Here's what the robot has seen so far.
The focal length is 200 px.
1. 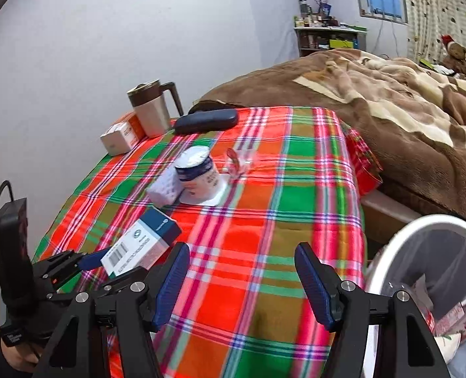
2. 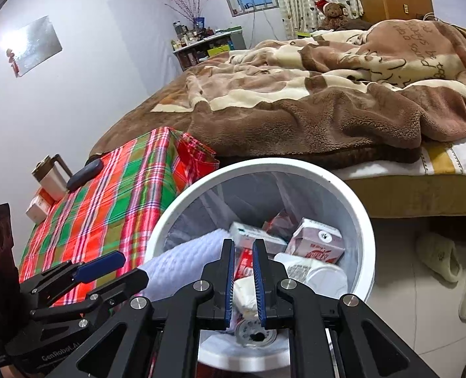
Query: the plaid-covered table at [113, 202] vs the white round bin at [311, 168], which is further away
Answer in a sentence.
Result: The plaid-covered table is farther.
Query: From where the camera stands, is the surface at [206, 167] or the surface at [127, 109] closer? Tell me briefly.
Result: The surface at [206, 167], I think.
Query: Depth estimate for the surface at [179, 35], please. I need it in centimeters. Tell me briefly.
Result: Looks like 191 centimetres.
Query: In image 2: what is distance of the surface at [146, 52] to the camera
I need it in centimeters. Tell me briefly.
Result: Estimated at 154 centimetres.
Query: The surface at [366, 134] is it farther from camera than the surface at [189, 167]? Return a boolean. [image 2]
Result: False
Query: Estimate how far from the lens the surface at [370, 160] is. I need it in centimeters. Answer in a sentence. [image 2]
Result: Its depth is about 36 centimetres.
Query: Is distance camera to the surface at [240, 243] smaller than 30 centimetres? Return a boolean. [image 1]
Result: True
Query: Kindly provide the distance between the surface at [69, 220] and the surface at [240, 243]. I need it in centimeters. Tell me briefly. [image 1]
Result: About 37 centimetres.
